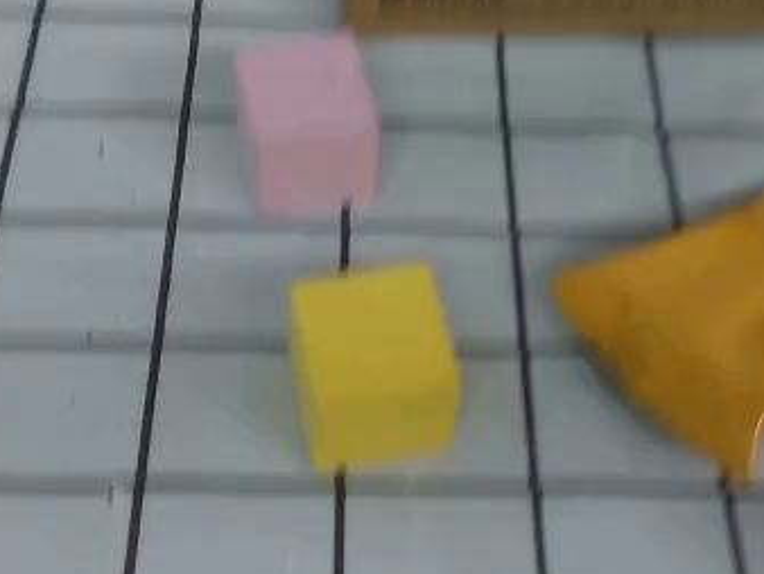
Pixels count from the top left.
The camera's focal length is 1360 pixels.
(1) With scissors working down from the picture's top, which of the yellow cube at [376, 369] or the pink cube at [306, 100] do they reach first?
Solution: The pink cube.
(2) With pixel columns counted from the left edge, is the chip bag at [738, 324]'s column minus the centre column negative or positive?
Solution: Positive.
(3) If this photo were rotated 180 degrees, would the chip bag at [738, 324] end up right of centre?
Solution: No.
